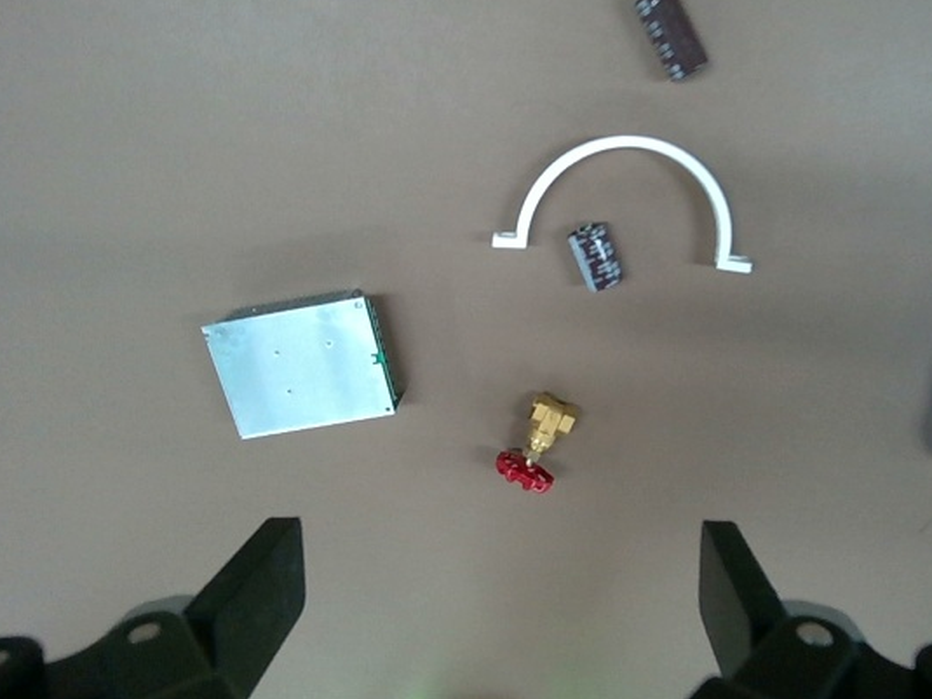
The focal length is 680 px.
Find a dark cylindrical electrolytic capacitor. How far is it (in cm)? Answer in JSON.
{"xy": [671, 32], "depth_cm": 46.6}
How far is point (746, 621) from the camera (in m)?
0.115
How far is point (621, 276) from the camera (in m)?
0.520
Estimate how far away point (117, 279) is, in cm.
54.0
